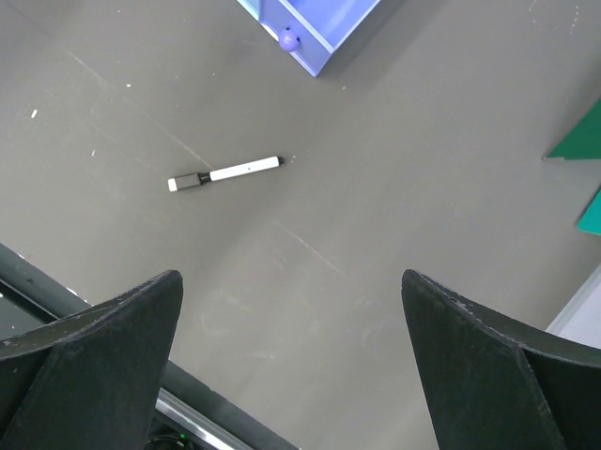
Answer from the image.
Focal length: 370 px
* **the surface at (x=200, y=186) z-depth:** 36 centimetres
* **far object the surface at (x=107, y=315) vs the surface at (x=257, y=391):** the surface at (x=257, y=391)
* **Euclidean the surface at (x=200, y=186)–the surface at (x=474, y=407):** 32 centimetres
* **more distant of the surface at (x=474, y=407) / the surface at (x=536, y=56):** the surface at (x=536, y=56)
